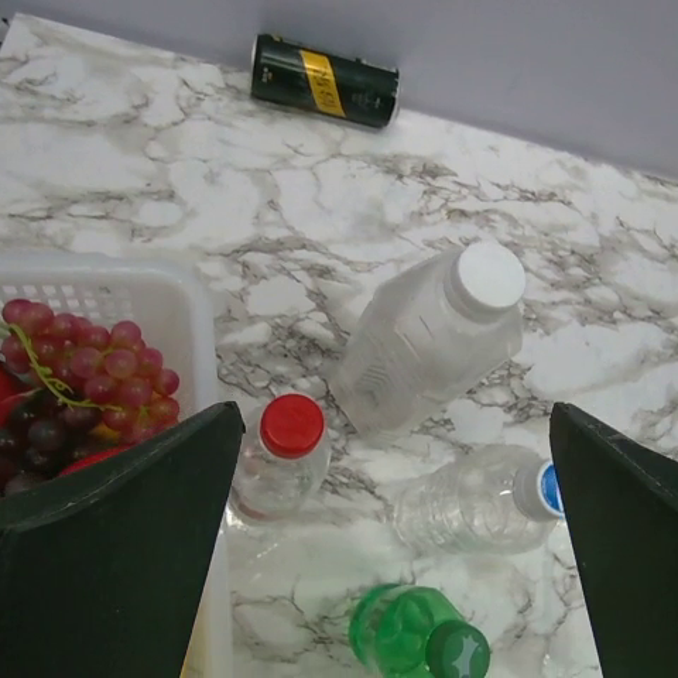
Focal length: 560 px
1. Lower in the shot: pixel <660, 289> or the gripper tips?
In the shot, the gripper tips appear lower than pixel <660, 289>.
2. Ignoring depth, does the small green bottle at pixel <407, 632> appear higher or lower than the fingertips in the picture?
The small green bottle at pixel <407, 632> is lower in the picture.
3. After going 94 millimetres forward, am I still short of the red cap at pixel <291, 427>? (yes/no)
No.
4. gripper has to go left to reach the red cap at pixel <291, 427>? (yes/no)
Yes.
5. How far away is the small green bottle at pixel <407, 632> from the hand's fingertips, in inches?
That's about 8.5 inches.
